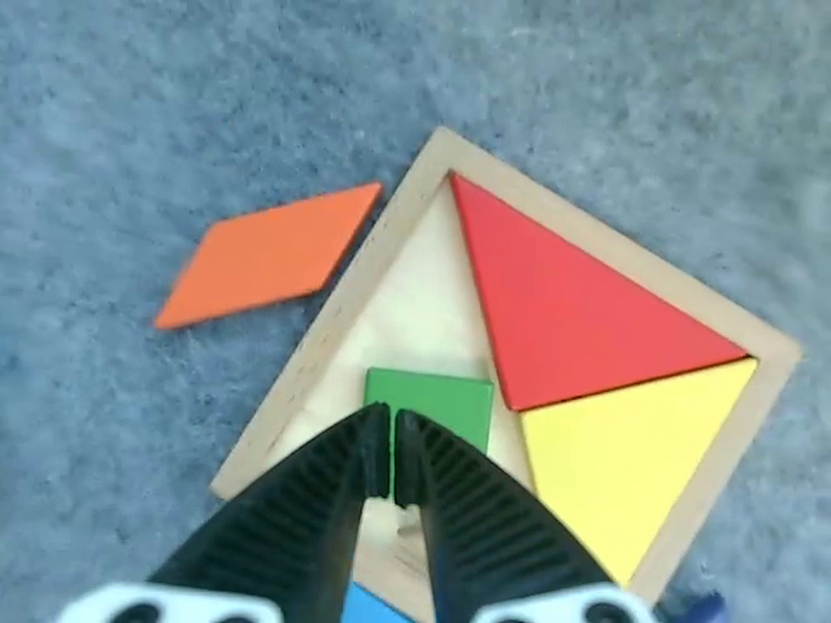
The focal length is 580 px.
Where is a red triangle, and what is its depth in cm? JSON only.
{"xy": [571, 305], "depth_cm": 16.5}
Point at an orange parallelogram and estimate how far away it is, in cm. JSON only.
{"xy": [266, 253], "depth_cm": 16.2}
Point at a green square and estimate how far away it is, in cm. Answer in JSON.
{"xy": [435, 406], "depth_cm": 16.1}
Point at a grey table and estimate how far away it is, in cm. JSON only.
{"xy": [157, 117], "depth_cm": 17.2}
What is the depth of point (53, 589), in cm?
16.5
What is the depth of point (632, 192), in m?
0.17
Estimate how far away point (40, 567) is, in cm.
16.5
